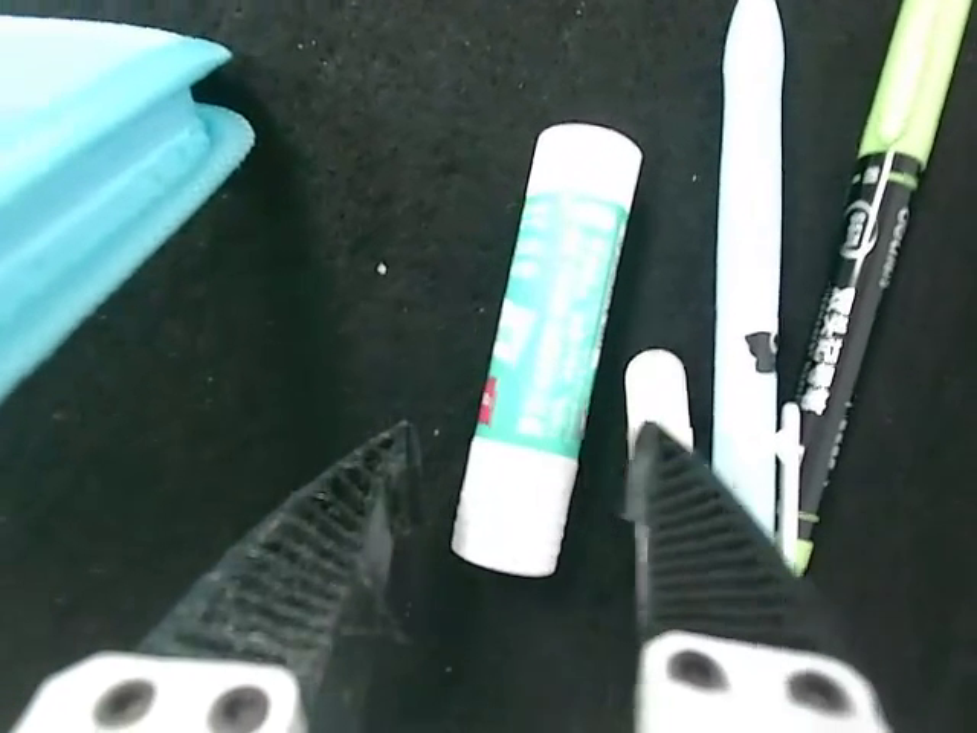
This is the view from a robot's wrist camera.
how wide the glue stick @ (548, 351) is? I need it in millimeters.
The glue stick @ (548, 351) is approximately 21mm in width.
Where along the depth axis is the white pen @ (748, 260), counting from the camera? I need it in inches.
The white pen @ (748, 260) has a depth from the camera of 5.4in.
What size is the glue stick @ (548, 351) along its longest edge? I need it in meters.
The true length of the glue stick @ (548, 351), not its pixel size, is 0.088m.
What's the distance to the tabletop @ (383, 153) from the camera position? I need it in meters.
The depth of the tabletop @ (383, 153) is 0.155m.
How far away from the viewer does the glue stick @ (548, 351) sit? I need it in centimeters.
In this image, the depth of the glue stick @ (548, 351) is roughly 13.1cm.
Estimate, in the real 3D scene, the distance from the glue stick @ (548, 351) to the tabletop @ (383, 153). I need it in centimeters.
The straight-line distance between the glue stick @ (548, 351) and the tabletop @ (383, 153) is 6.1cm.
